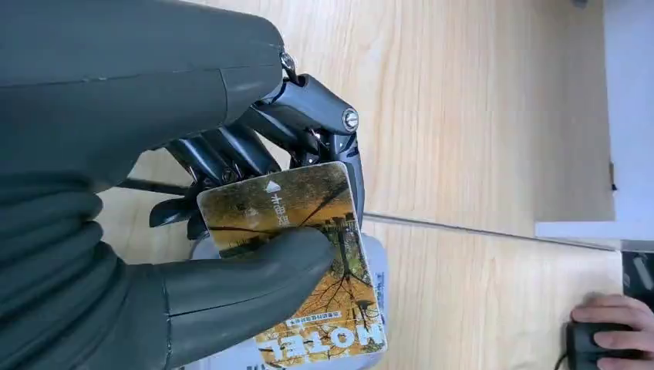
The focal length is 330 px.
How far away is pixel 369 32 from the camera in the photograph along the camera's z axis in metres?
0.247

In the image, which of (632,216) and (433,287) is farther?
(632,216)

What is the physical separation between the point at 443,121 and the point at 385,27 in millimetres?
89

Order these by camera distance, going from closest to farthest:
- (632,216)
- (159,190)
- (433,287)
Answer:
1. (159,190)
2. (433,287)
3. (632,216)

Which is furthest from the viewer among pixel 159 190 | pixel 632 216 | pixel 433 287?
pixel 632 216

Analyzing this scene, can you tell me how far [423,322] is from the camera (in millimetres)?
250

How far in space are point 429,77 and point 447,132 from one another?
4.8 centimetres

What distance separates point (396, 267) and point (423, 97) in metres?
0.137

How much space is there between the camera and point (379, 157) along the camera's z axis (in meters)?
0.243

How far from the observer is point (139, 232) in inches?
6.88

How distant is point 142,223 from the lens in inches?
6.91

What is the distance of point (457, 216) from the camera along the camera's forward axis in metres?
0.277

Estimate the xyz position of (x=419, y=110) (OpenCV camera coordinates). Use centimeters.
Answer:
(7.0, -6.1, 26.5)

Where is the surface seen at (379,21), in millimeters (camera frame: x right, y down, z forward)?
(36, -127, 252)

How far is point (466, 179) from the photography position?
0.936 ft

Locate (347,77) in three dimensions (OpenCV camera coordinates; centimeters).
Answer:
(1.1, -7.8, 23.4)

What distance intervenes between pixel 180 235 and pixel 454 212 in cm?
20.8

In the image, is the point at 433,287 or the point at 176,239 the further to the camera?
the point at 433,287

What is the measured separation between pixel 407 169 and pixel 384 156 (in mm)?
23

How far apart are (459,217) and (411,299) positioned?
0.267 ft

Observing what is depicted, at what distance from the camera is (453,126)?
0.283 metres

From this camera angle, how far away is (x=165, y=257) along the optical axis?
7.12 inches

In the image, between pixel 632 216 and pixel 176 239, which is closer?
pixel 176 239
